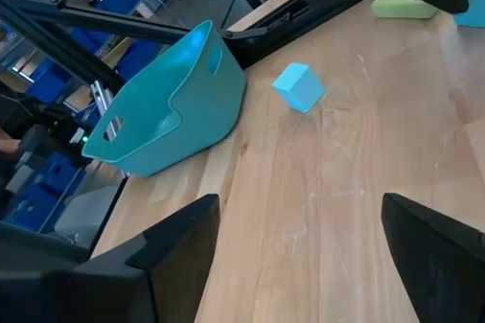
Keeping the teal bin seen at (171, 103) where it is, which way must the small light blue cube seen at (298, 84) be moved to reach it, right or left? left
After the gripper moves 10 cm in its pointing direction, are the fingertips beyond the point level with the small light blue cube seen at (298, 84)? Yes or no? no
